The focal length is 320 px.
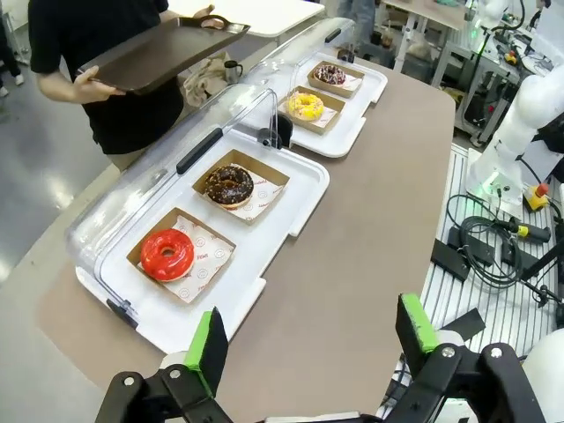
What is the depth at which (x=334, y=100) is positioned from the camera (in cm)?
78.3

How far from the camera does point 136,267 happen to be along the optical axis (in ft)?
1.578

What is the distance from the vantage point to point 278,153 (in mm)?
664

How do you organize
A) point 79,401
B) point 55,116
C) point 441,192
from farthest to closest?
point 55,116 → point 79,401 → point 441,192

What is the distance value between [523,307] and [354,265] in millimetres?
556

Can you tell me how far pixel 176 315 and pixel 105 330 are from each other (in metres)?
0.130

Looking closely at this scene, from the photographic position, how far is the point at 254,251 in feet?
1.781

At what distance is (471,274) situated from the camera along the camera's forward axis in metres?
0.711

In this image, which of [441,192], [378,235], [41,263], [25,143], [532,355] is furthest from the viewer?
[25,143]

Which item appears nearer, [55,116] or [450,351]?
[450,351]

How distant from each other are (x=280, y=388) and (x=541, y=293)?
2.293 ft

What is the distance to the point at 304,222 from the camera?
0.565m

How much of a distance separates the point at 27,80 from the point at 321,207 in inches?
138.05

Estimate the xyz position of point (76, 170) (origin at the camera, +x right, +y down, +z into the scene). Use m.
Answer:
(-1.304, -0.288, 1.729)

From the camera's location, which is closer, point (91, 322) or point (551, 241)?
point (91, 322)

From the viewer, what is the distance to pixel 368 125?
2.559ft

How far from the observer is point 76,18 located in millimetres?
555

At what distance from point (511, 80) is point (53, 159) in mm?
3218

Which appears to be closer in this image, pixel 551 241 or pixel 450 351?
pixel 450 351

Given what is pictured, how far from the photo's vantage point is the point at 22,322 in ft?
3.750

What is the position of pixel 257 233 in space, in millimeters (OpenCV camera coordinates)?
(-42, 31, 565)

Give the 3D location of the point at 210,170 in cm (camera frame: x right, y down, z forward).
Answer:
(-13.8, -8.8, 60.5)

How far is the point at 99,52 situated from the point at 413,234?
87.2cm
